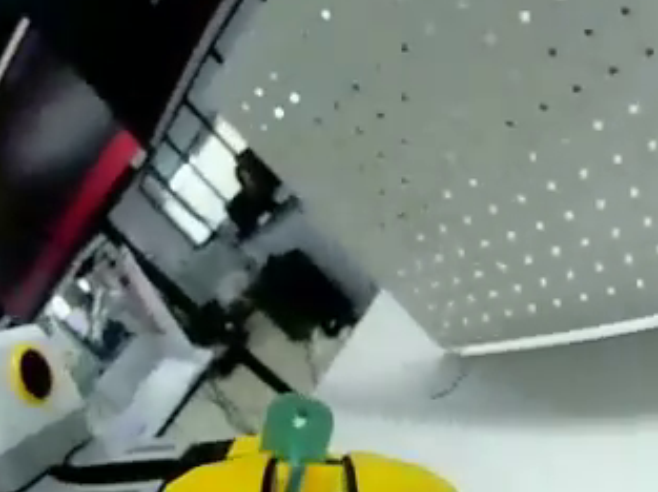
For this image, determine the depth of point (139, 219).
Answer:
around 5.333 m
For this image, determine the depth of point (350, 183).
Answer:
around 0.373 m
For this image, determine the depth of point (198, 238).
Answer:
around 5.314 m
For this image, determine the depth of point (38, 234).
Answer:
around 0.710 m
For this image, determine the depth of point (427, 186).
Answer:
around 0.329 m
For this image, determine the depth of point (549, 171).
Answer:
around 0.263 m
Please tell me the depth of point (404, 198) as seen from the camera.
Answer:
around 0.352 m
